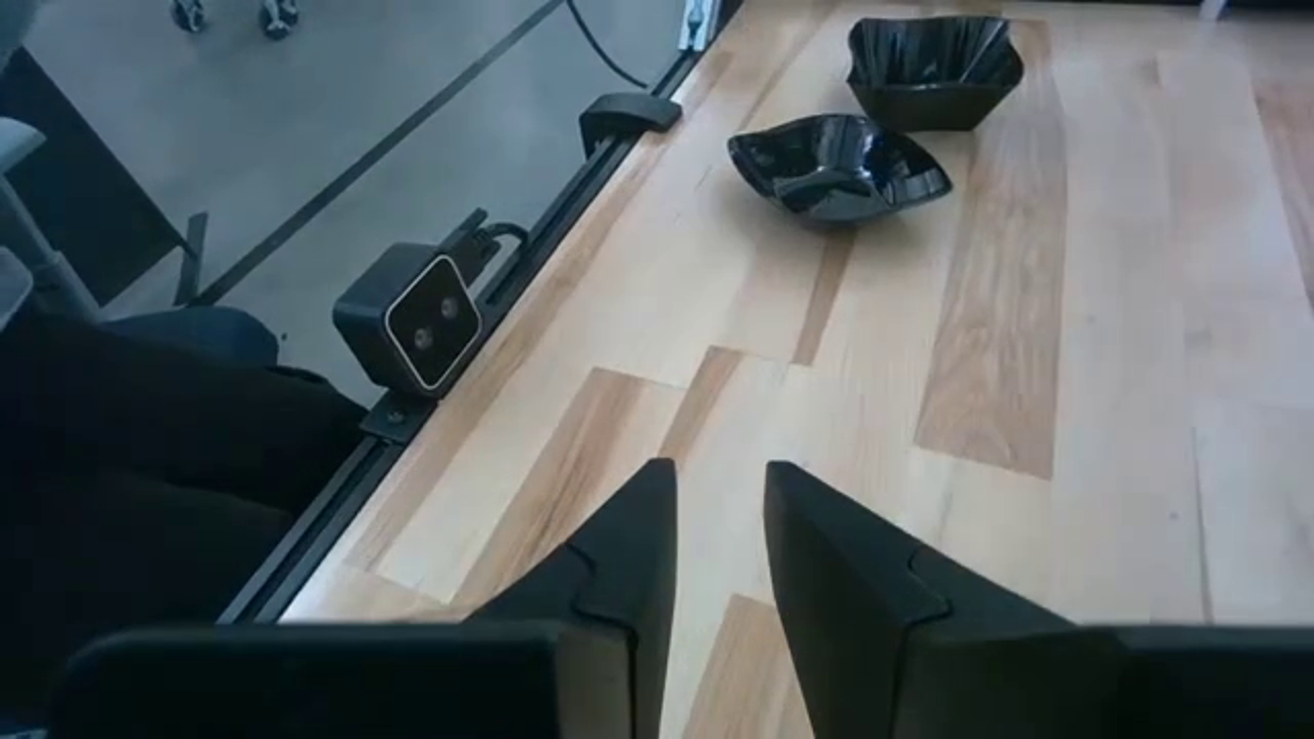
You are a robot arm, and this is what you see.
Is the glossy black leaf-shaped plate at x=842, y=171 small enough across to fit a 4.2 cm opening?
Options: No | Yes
No
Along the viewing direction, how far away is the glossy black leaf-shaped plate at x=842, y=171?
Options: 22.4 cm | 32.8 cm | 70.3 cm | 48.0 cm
32.8 cm
